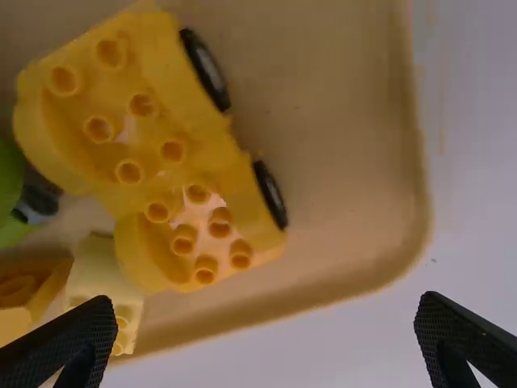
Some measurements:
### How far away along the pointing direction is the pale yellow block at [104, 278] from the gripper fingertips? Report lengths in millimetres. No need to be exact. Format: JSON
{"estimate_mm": 35}

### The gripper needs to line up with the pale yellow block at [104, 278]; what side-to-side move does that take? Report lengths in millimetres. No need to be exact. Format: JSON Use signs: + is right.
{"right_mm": -69}

